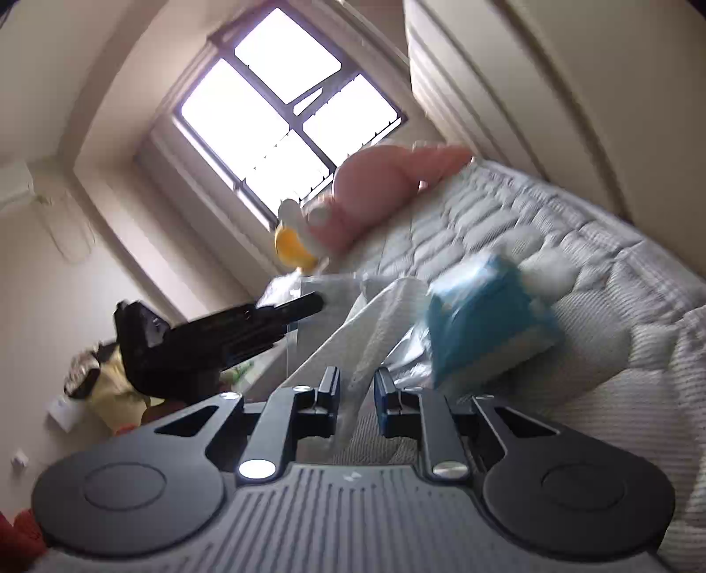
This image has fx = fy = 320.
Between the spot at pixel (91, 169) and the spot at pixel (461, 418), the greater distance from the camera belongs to the spot at pixel (91, 169).
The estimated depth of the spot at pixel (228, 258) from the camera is 8.4 feet.
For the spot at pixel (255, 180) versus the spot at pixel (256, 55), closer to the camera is the spot at pixel (256, 55).
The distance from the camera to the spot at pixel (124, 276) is 6.1 feet.
